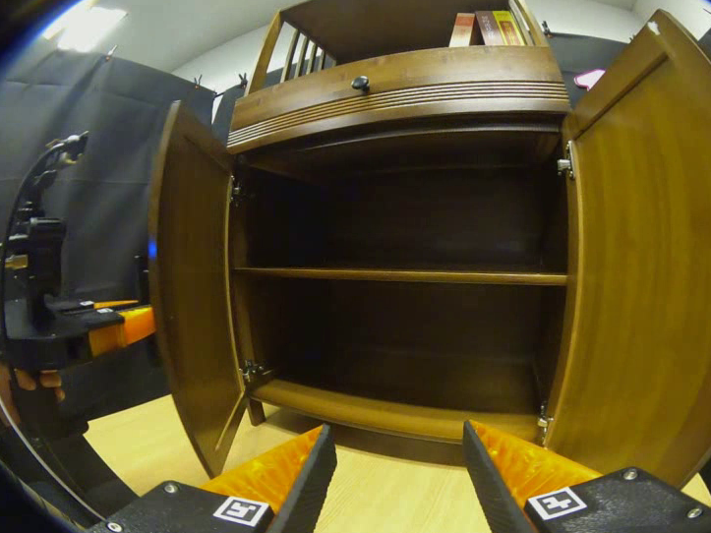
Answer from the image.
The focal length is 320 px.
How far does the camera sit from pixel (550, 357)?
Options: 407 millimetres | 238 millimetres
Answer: 407 millimetres
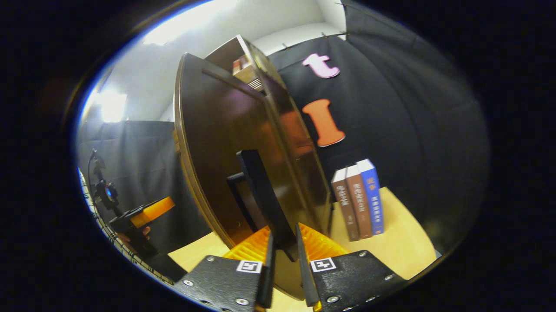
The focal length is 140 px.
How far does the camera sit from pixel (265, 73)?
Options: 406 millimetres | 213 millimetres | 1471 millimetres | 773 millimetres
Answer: 406 millimetres
